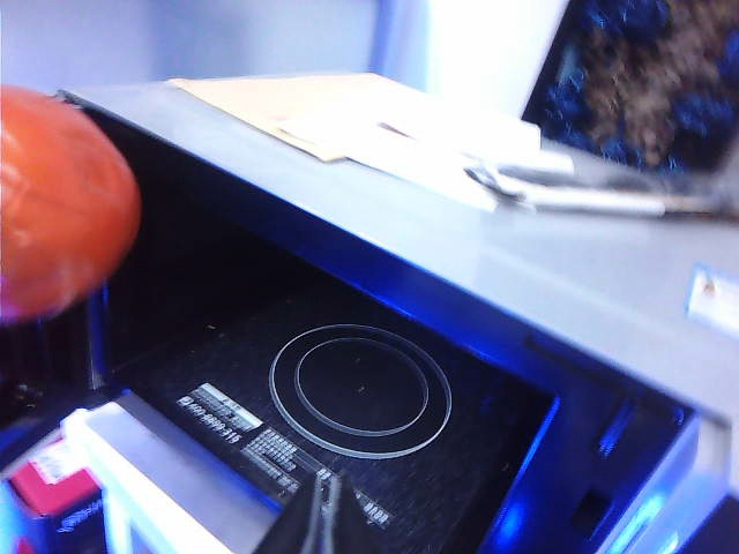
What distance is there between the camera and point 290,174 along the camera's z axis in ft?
0.889

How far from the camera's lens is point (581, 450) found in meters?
0.212

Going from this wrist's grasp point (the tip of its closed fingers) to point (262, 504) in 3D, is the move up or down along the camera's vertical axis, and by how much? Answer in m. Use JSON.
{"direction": "down", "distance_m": 0.119}

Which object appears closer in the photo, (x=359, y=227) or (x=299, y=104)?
(x=359, y=227)

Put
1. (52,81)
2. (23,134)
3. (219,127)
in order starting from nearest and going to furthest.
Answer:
1. (23,134)
2. (219,127)
3. (52,81)

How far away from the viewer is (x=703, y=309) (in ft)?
0.769

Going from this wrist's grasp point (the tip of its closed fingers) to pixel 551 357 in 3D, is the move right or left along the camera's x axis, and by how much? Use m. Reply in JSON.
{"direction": "right", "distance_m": 0.076}

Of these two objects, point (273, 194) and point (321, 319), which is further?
point (321, 319)

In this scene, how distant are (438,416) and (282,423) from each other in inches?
5.24

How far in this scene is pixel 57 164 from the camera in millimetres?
167

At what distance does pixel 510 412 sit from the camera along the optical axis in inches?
18.64

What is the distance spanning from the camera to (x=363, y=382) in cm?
46.7

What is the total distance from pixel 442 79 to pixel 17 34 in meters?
0.568

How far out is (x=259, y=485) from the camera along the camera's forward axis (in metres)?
0.361

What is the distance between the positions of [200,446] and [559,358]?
0.283m

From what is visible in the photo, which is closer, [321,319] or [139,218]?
[139,218]

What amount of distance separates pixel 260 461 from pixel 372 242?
226 mm

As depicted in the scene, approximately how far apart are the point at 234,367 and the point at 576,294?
31.3cm

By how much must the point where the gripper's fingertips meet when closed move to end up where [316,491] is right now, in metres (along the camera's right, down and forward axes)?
(-0.001, 0.000, -0.006)

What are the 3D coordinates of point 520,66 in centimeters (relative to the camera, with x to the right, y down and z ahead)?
(20.3, -29.4, 74.2)

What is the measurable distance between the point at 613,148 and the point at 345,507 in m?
0.576

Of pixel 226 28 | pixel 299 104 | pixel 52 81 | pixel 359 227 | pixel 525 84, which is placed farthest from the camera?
pixel 525 84

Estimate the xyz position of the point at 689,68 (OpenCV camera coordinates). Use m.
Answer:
(0.320, -0.211, 0.536)

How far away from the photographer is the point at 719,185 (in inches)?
14.02

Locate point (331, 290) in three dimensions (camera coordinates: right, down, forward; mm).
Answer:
(-49, 17, 576)

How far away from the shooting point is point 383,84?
1.583 feet

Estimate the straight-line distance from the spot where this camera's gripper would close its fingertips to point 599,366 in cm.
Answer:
13.1
